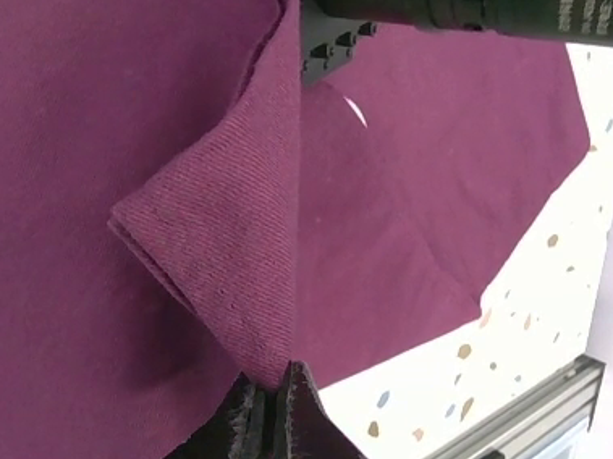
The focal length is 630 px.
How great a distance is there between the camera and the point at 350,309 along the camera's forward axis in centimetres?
35.9

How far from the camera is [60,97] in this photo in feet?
0.692

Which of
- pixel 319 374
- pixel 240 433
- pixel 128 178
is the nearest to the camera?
pixel 240 433

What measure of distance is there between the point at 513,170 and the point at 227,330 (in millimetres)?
410

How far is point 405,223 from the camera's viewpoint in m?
0.373

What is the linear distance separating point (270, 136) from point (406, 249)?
254 mm

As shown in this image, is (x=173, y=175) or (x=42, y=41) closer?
(x=173, y=175)

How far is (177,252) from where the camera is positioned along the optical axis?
12.8 centimetres

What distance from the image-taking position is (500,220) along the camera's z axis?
49.9cm

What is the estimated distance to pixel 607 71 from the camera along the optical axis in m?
0.544

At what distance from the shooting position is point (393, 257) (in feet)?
1.232

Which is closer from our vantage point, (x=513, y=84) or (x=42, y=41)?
(x=42, y=41)

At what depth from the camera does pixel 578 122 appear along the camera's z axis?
1.741 ft

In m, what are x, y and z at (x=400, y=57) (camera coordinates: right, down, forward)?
(0.054, -0.098, 0.366)

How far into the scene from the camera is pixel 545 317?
0.608m

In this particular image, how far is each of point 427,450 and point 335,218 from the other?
0.303 meters

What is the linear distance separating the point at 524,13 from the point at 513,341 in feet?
1.500

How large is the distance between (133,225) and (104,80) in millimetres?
109

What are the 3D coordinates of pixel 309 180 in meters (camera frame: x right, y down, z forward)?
(0.002, -0.024, 0.309)

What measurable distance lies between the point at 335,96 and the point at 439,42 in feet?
0.374

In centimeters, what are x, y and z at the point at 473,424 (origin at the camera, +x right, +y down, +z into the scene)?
(15.6, 18.3, 57.9)

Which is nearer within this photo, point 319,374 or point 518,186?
point 319,374

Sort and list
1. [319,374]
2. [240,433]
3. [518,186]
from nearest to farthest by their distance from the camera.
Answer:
1. [240,433]
2. [319,374]
3. [518,186]
